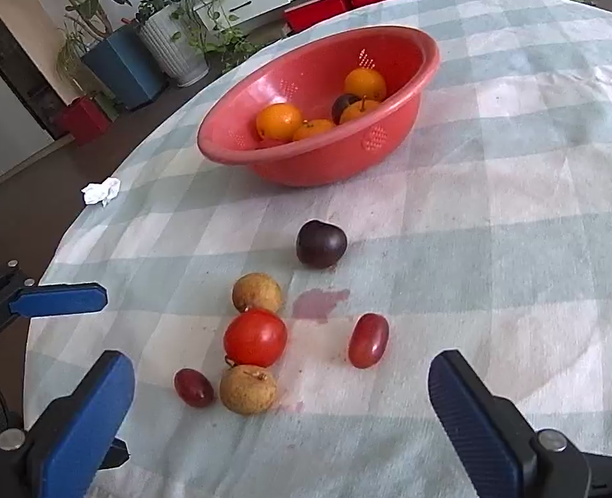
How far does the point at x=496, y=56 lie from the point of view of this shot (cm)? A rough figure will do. The point at x=496, y=56 sits about 32cm away.
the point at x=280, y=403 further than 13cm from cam Yes
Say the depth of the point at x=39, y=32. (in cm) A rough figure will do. I'd say 237cm.
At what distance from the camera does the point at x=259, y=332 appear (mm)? Its depth is about 205mm.
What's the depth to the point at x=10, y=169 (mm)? The depth is 3564mm.
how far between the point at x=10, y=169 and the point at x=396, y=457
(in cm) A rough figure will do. Around 477cm.
